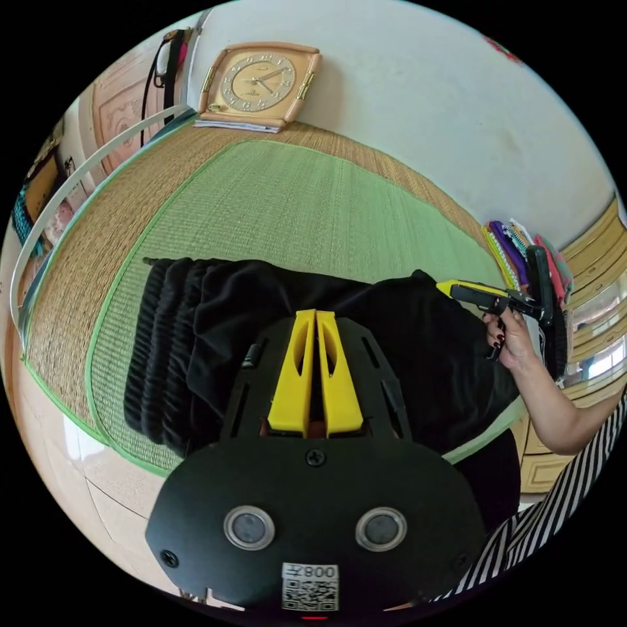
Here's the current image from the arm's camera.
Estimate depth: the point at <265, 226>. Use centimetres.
Approx. 31.3 cm
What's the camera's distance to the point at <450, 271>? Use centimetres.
Approx. 45.9 cm
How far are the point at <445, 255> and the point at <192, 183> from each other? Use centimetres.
Approx. 72.3 cm
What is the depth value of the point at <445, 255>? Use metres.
Approx. 0.478 m
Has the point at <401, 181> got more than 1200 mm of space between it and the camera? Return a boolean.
False
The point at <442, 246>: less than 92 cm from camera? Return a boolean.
True
